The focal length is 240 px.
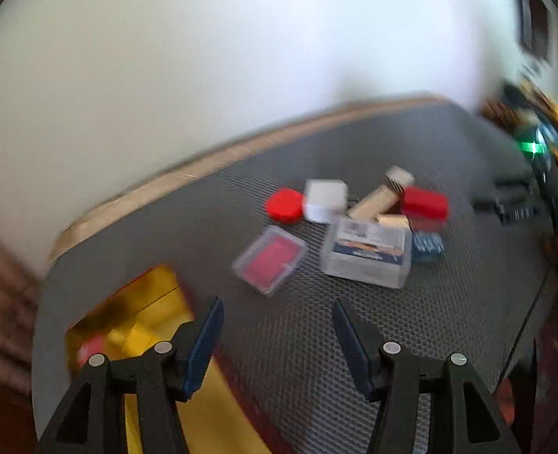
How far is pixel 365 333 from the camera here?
82 mm

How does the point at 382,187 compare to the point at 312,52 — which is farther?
the point at 312,52

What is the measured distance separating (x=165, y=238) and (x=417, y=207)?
1.163ft

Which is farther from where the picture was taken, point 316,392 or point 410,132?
point 410,132

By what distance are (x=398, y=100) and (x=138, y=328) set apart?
0.737 metres

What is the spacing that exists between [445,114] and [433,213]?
427mm

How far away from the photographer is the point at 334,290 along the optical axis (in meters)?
0.241

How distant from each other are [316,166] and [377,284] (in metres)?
0.223

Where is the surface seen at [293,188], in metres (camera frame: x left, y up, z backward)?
(-0.022, 0.056, -0.353)

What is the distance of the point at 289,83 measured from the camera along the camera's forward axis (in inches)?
17.19

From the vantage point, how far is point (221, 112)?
442 mm

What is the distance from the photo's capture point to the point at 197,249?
0.307m

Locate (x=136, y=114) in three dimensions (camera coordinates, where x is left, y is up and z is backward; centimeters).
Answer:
(28.4, 22.6, -37.9)

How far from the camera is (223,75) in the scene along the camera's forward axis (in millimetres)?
387

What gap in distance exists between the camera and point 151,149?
44.3 centimetres

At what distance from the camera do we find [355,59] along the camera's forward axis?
429 mm

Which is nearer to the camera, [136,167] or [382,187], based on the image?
[382,187]
